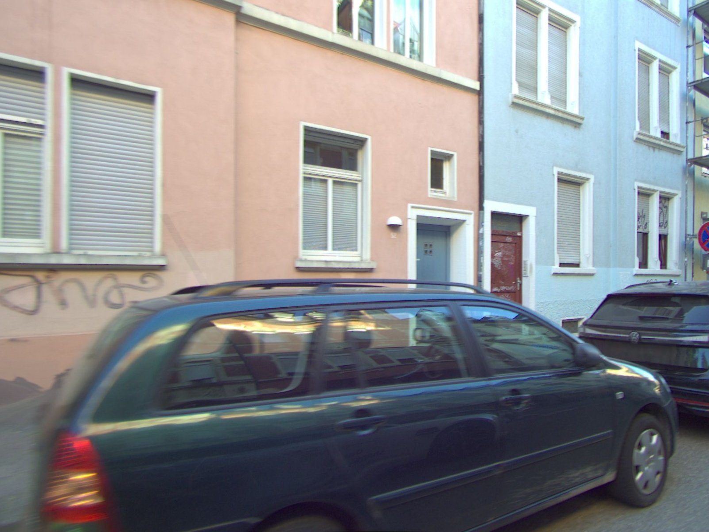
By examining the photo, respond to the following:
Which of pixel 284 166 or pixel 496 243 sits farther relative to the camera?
pixel 496 243

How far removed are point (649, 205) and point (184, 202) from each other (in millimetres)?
11516

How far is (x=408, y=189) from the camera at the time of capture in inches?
289

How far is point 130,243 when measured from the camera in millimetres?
5368

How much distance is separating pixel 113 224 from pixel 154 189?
0.60 m

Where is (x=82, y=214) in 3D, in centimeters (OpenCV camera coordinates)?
(-307, -56, 511)

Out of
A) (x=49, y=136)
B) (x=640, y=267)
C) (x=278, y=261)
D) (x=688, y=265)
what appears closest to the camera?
(x=49, y=136)

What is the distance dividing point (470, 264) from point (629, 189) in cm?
566

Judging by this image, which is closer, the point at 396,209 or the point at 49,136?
the point at 49,136

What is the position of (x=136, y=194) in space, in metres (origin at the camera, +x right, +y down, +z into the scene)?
(-2.60, -0.82, 5.39)

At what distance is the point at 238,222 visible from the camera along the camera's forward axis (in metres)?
6.01

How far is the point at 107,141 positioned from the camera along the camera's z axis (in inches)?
205

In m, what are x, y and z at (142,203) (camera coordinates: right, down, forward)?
(-2.54, -0.72, 5.42)

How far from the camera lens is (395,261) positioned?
722 centimetres

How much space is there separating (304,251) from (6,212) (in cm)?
348

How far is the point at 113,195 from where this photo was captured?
527 centimetres

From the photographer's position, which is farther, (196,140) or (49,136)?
(196,140)

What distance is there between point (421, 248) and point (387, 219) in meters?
1.23

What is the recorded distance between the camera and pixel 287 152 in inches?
249

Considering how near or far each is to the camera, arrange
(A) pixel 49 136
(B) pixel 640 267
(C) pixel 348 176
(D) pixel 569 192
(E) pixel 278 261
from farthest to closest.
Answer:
1. (B) pixel 640 267
2. (D) pixel 569 192
3. (C) pixel 348 176
4. (E) pixel 278 261
5. (A) pixel 49 136

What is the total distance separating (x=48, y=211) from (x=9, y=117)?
1023 millimetres

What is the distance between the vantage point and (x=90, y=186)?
5.16m

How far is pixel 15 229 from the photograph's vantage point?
4.89 m
